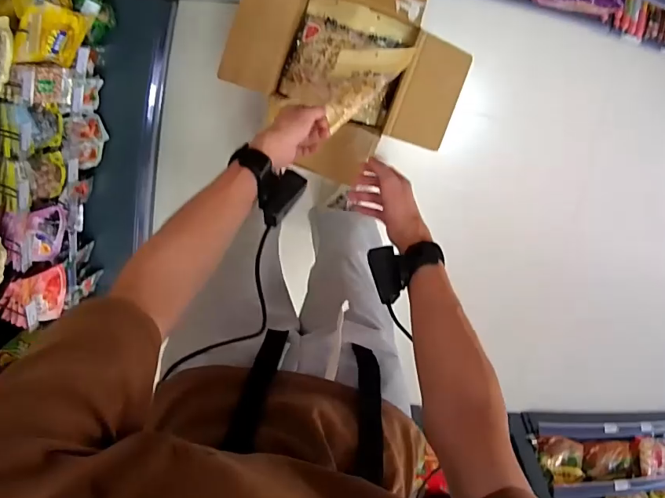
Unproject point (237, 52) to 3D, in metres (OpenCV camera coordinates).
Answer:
(-0.187, -0.380, 0.881)

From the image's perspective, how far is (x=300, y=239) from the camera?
1165 millimetres

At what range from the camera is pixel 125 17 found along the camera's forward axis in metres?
1.083

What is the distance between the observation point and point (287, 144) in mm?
605

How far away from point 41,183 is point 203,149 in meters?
0.606

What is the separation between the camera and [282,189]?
1.874 ft

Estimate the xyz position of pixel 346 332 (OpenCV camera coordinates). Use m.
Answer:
(0.020, 0.123, 0.708)

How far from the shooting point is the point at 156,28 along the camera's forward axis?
1.109 meters

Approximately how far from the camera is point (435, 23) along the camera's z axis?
142.8 centimetres

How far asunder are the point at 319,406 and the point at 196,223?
0.266m

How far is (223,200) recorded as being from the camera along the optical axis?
50.2cm

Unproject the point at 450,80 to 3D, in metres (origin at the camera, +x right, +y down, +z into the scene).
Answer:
(0.230, -0.320, 0.879)

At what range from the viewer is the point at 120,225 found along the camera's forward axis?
1302 mm

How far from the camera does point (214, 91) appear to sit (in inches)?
55.67
